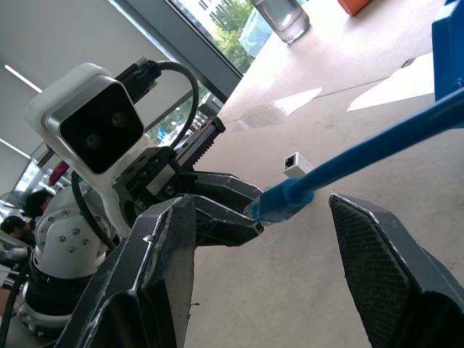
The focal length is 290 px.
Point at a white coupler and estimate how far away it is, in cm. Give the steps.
Pixel: (293, 164)
Edges: (286, 175), (304, 158)
Size in pixels = √((304 - 286)² + (175 - 158)²) = 25 px
Actual size ≈ 2.5 cm
Distance from the camera = focal length · actual size / size in pixels = 290 · 2.5 / 25 = 29.0 cm
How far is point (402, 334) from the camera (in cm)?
6.1
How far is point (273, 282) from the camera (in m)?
0.231
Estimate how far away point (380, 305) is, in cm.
6.9
